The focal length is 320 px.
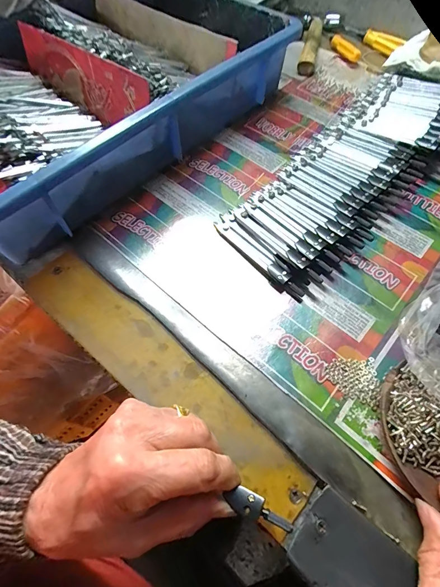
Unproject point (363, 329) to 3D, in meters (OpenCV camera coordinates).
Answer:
(0.122, 0.031, 0.268)

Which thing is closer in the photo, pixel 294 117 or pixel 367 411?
pixel 367 411

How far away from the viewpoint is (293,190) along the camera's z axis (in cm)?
33.3

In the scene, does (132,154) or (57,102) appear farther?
(57,102)

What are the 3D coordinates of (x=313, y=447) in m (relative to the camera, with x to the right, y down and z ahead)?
(0.066, 0.108, 0.220)

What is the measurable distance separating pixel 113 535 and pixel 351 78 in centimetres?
56.8

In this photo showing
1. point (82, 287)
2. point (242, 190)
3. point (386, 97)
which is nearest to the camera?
point (82, 287)

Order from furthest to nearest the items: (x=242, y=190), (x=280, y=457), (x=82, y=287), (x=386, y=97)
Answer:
(x=386, y=97) > (x=242, y=190) > (x=82, y=287) > (x=280, y=457)

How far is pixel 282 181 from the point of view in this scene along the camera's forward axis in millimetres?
340

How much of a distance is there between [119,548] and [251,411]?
0.367 feet

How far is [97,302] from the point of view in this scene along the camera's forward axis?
282 millimetres

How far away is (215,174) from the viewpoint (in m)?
0.359

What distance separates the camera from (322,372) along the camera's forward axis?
0.818ft

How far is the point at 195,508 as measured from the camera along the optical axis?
0.569 feet

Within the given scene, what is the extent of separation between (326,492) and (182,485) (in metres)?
0.105

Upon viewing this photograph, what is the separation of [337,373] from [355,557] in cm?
11.3

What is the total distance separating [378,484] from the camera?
0.212 metres

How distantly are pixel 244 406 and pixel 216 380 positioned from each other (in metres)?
0.028

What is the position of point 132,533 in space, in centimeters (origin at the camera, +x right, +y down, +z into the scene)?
(-4.4, 12.2, 16.0)

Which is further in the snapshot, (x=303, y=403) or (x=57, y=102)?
(x=57, y=102)

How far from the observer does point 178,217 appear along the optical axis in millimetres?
333

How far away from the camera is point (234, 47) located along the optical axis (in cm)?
33.2

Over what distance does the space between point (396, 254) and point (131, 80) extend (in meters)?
0.308
